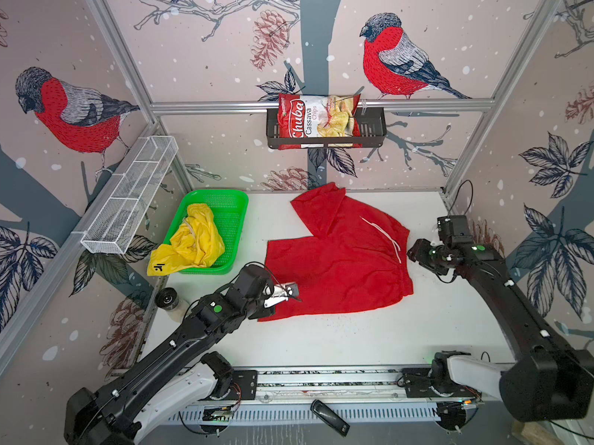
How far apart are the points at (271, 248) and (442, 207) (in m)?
0.767
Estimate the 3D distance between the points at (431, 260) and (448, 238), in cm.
10.5
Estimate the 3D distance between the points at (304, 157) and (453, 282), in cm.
73.2
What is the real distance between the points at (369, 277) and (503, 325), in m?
0.433
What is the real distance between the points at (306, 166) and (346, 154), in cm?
18.4
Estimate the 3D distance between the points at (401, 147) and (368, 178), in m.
0.191
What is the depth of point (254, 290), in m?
0.592
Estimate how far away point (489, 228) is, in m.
1.005
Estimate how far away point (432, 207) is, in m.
1.179
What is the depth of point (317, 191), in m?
1.203
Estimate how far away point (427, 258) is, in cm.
72.1
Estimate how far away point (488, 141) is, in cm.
103.0
